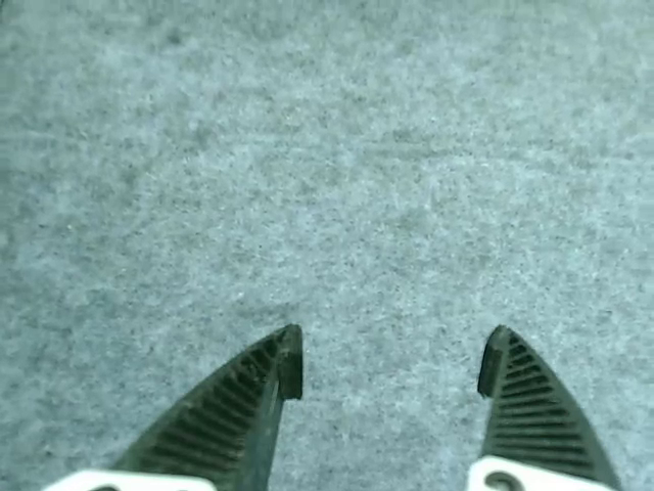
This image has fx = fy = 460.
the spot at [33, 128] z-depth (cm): 15.7
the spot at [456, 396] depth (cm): 15.3
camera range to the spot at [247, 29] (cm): 17.7
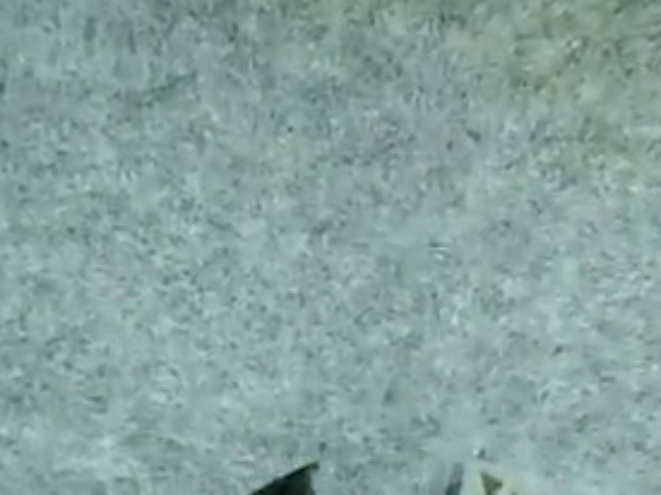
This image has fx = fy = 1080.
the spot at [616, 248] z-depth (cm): 17.0
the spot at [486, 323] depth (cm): 17.2
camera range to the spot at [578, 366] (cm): 17.2
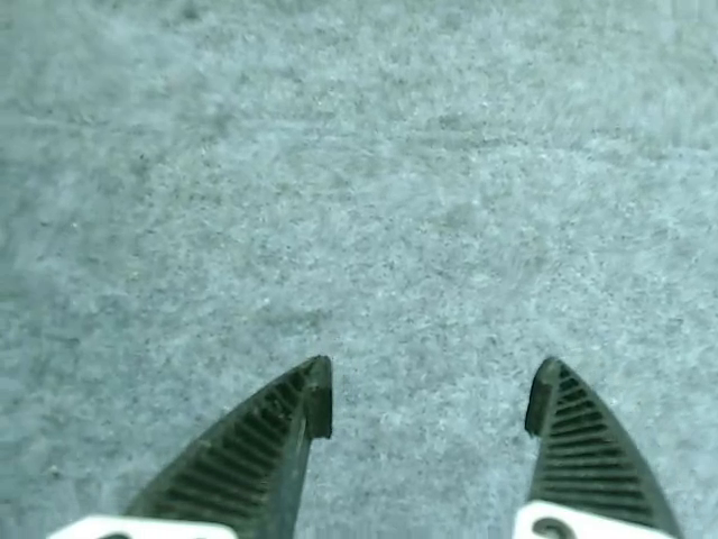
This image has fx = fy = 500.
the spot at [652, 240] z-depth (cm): 16.9
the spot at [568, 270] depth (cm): 16.3
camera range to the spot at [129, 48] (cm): 16.1
